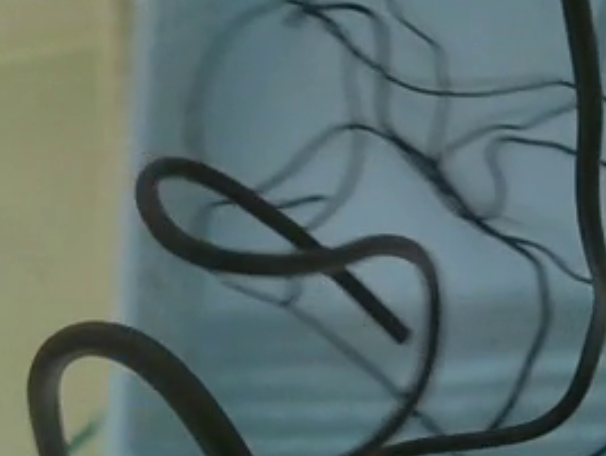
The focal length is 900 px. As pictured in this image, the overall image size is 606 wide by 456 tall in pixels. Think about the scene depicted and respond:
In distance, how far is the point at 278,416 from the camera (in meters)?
0.332

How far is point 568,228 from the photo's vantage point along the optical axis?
0.345 m

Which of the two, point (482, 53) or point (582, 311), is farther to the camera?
point (482, 53)

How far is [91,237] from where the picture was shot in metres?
0.369

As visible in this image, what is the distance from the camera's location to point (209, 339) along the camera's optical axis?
0.345 metres

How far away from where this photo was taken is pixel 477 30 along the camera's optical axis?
38.3 centimetres

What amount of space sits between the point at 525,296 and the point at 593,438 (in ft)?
0.186

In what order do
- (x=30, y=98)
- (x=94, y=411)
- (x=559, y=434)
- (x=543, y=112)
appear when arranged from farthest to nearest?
(x=30, y=98) → (x=543, y=112) → (x=94, y=411) → (x=559, y=434)

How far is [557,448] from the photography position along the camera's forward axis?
12.44 inches

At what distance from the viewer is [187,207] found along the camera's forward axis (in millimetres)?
343

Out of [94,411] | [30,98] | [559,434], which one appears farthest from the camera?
[30,98]

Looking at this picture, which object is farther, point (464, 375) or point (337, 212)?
point (337, 212)

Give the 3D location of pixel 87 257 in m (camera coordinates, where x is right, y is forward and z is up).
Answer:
(-0.087, 0.367, -0.012)

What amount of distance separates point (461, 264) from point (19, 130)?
0.200m

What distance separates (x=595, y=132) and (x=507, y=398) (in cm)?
11.2

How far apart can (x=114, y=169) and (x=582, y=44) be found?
7.94 inches

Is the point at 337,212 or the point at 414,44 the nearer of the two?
the point at 337,212

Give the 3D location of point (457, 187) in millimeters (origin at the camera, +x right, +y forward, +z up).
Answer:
(62, 357, 17)

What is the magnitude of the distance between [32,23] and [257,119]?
0.355 feet

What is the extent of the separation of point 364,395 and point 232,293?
0.213 ft

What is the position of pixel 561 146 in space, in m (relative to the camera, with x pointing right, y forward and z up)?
(0.104, 0.356, 0.033)

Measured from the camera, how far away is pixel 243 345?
343 millimetres

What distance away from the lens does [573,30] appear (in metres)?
0.372
